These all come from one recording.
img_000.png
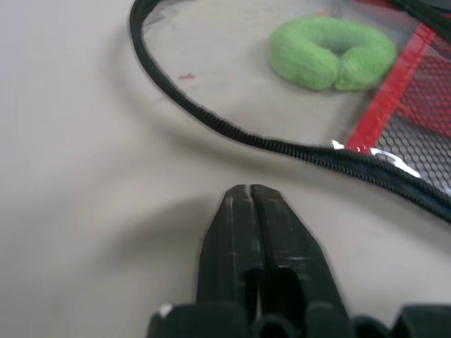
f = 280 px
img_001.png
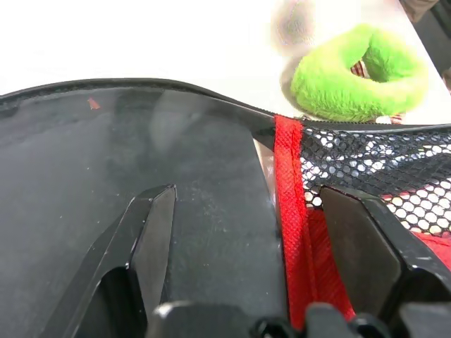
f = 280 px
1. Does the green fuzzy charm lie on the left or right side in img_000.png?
right
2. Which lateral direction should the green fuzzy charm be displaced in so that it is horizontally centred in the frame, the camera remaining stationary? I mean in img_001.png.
left
